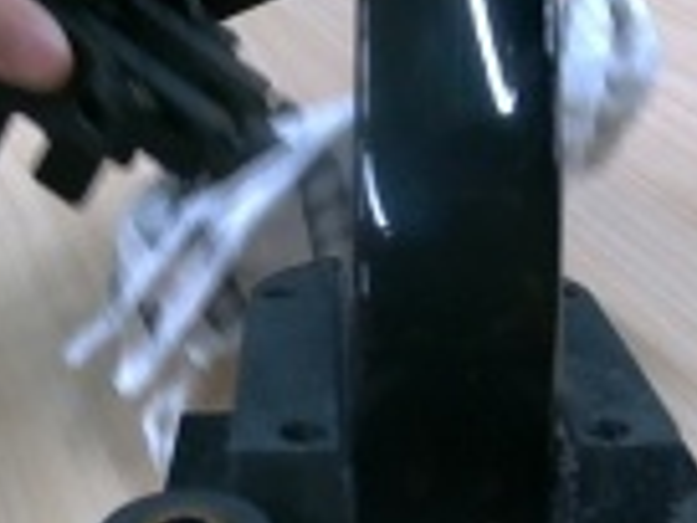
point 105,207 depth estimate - 444 mm.
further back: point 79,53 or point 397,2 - Point 79,53.
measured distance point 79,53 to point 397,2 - 206 mm.
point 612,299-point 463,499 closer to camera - Point 463,499.
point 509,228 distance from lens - 77 mm.
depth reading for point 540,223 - 77 mm.
